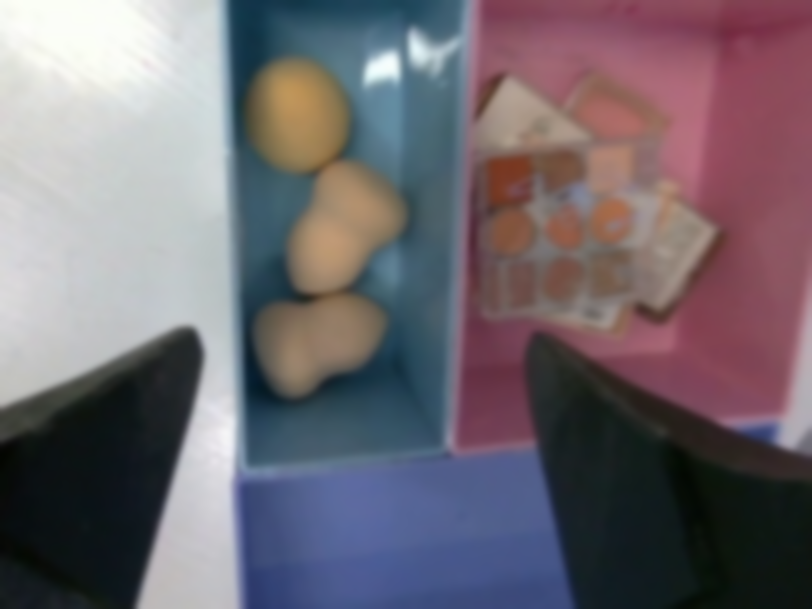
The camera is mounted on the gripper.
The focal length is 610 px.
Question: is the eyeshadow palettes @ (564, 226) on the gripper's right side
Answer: yes

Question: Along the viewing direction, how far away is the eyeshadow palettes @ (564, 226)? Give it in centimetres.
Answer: 23.3 cm

